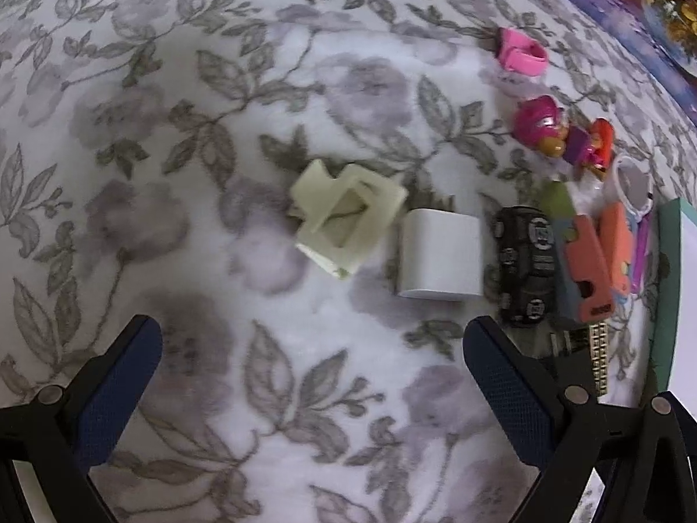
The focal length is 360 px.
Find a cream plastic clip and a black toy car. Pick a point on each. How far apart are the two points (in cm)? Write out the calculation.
Cream plastic clip: at (346, 217), depth ≈ 17.4 cm
Black toy car: at (526, 264), depth ≈ 17.0 cm
Difference across the image ≈ 10.4 cm
Depth difference = 17.4 − 17.0 = 0.4 cm
Distance = √(difference across the image² + depth difference²) = √(10.4² + 0.4²) = 10.4 cm
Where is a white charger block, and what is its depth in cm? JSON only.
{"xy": [439, 261], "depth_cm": 16.4}
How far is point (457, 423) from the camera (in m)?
0.160
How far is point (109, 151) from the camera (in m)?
0.194
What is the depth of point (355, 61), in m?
0.228
